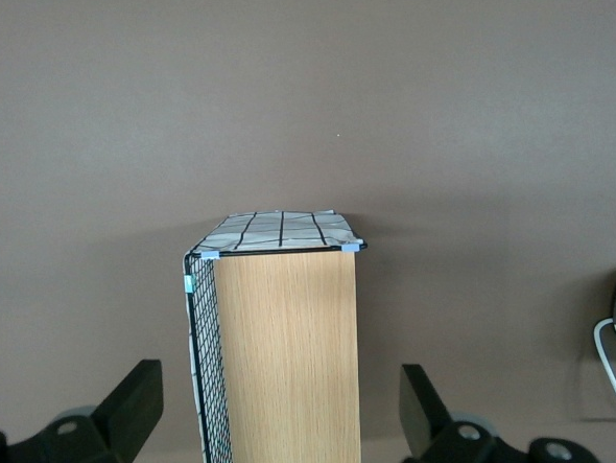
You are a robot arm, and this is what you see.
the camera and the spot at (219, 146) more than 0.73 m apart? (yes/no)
no
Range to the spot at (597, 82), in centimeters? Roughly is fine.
roughly 56 cm
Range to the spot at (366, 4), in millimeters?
roughly 536 mm
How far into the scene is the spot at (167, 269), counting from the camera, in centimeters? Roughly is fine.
roughly 58 cm
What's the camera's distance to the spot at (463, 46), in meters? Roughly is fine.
roughly 0.55 m
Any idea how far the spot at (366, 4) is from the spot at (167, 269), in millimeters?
roughly 453 mm
